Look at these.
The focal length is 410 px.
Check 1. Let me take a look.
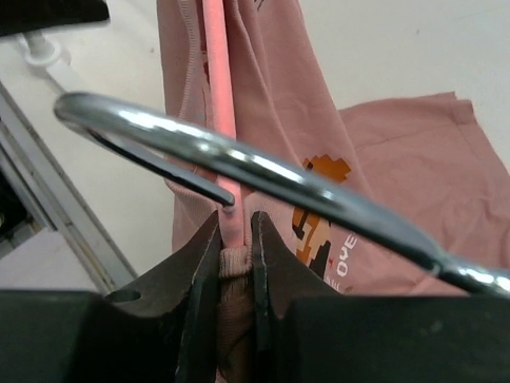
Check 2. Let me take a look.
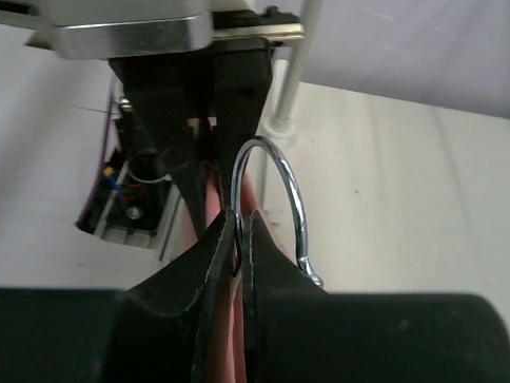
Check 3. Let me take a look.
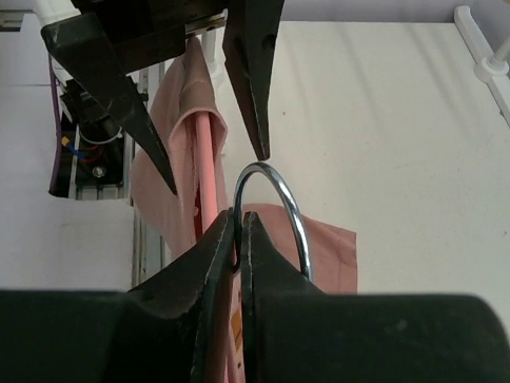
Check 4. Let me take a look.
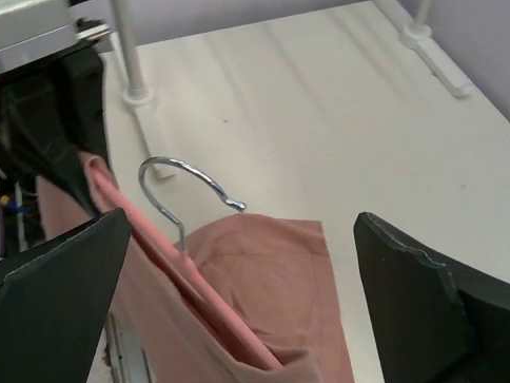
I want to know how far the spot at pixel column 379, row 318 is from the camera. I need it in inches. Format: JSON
{"result_in": 4.8}
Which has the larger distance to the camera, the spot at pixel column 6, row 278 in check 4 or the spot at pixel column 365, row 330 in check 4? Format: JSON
{"result": "spot at pixel column 365, row 330 in check 4"}
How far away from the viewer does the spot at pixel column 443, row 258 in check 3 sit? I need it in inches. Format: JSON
{"result_in": 24.5}
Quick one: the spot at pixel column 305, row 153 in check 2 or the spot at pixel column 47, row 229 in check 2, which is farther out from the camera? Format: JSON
{"result": "spot at pixel column 305, row 153 in check 2"}
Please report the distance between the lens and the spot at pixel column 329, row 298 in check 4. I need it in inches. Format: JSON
{"result_in": 22.0}
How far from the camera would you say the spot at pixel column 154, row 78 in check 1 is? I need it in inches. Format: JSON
{"result_in": 23.9}
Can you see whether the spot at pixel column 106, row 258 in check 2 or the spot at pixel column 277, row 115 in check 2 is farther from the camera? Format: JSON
{"result": "spot at pixel column 277, row 115 in check 2"}
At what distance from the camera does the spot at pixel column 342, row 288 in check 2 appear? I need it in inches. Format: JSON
{"result_in": 20.6}
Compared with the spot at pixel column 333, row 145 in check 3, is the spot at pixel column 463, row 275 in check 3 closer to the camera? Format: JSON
{"result": true}
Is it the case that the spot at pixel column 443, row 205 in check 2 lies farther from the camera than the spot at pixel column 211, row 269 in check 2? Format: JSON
{"result": true}
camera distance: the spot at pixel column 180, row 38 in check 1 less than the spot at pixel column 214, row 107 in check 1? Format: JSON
{"result": false}
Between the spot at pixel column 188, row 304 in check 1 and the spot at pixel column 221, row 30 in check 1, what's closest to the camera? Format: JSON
{"result": "spot at pixel column 188, row 304 in check 1"}
